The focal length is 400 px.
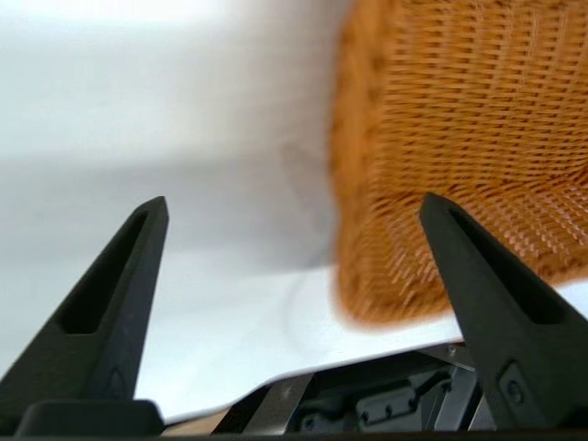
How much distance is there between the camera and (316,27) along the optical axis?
22.0 centimetres

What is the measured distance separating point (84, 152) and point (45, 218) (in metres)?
0.046

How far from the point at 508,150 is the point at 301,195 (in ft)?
0.520

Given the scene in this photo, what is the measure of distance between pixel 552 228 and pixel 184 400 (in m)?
0.305

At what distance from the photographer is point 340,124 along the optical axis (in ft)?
0.773

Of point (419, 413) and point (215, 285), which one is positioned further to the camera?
point (419, 413)

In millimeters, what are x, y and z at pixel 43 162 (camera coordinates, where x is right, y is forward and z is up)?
(-133, 201, 31)

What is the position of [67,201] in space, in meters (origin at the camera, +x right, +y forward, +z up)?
(-0.127, 0.214, 0.011)

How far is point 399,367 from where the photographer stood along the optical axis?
44.7cm

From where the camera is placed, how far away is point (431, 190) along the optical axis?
0.943 ft

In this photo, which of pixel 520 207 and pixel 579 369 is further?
pixel 520 207

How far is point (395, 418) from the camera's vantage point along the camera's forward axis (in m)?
0.444

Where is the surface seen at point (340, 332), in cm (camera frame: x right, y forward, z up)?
(4.0, 34.3, -9.7)

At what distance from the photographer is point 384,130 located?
0.840 ft

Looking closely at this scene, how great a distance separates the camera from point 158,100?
208mm

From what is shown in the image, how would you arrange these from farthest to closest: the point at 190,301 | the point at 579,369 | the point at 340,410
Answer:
the point at 340,410
the point at 190,301
the point at 579,369

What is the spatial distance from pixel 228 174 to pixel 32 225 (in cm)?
11.5

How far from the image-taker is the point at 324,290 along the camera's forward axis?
1.028 feet

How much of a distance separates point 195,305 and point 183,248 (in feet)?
0.159

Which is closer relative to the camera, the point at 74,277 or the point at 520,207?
the point at 74,277

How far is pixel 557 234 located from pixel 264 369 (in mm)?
241

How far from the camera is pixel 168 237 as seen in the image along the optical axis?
0.246 m

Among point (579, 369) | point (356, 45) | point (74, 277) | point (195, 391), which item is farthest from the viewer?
point (195, 391)
